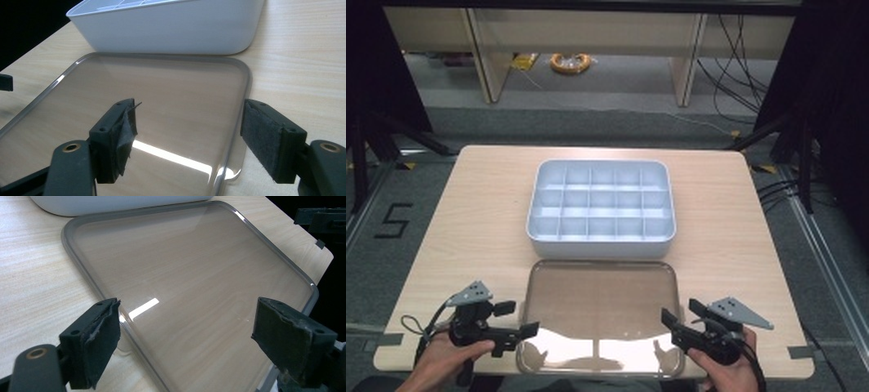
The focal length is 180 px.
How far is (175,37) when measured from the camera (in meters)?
0.239

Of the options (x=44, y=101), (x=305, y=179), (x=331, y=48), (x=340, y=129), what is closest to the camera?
(x=305, y=179)

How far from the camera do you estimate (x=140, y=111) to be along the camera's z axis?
0.701ft

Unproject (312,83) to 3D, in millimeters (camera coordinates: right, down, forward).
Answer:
(141, -15, 177)

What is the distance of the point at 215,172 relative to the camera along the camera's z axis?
0.482ft

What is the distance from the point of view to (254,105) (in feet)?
0.282

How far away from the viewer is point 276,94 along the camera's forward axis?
0.589 ft

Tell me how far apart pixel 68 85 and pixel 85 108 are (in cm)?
8.0

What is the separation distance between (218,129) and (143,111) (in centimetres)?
8.9

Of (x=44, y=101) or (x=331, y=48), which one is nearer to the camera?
(x=331, y=48)

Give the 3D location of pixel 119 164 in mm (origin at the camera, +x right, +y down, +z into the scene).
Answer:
(-22, 28, 73)

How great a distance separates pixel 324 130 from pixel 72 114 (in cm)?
28.1

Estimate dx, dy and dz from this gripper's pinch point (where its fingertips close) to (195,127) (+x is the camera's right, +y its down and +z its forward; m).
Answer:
(0.014, 0.024, 0.067)

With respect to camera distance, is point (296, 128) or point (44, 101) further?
point (44, 101)

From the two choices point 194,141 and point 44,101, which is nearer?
point 194,141

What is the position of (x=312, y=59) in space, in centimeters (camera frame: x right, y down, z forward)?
(15.6, -4.3, 19.6)

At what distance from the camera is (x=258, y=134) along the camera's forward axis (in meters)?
0.081

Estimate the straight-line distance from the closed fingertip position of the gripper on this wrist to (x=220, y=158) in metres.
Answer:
0.070

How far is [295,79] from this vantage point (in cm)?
18.5

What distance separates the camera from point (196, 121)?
0.184 meters

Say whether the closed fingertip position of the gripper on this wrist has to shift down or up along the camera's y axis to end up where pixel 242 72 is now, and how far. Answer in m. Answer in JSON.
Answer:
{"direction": "up", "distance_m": 0.036}

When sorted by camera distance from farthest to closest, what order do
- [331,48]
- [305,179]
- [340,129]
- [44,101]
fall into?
[44,101] > [331,48] > [340,129] > [305,179]

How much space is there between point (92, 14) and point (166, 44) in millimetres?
112

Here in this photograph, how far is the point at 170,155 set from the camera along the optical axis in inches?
6.58

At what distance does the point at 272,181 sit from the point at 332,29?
209mm

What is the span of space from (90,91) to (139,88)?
83mm

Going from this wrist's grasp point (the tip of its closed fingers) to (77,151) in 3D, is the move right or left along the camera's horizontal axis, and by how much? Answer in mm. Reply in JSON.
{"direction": "left", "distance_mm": 42}
